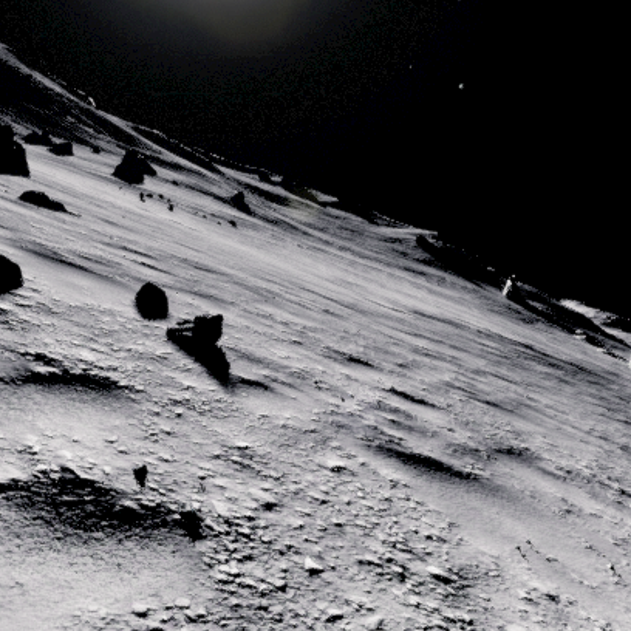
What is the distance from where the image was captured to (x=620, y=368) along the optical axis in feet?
132

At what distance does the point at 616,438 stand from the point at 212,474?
29.4 feet

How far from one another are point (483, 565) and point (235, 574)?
1.32 m

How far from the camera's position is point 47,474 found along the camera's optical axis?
1.77 meters

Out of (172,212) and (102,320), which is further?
(172,212)

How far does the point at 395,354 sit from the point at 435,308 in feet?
55.8

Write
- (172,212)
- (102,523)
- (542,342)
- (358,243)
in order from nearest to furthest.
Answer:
(102,523) → (172,212) → (542,342) → (358,243)

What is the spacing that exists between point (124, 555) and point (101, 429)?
81 centimetres

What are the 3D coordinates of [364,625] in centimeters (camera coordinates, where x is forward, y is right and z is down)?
(163, 16, 99)

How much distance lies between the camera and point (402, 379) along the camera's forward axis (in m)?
6.31

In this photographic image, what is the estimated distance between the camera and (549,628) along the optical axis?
204 cm

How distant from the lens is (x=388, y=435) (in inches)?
149

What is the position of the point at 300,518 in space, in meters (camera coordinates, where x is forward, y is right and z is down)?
(2.13, -0.06, 0.86)

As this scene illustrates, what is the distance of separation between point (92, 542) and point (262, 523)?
0.66 metres

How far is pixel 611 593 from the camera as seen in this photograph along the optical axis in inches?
103

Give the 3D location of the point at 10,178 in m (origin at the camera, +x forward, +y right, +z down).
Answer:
(11.56, -7.08, -3.20)

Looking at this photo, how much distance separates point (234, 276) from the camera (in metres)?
9.99

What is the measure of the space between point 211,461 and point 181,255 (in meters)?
8.01

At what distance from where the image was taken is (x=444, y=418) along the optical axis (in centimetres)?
511

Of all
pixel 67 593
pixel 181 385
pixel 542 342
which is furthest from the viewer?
pixel 542 342

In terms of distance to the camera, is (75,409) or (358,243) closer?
(75,409)

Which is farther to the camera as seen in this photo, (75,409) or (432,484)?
(432,484)

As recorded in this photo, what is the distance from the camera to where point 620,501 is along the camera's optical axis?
4619 mm
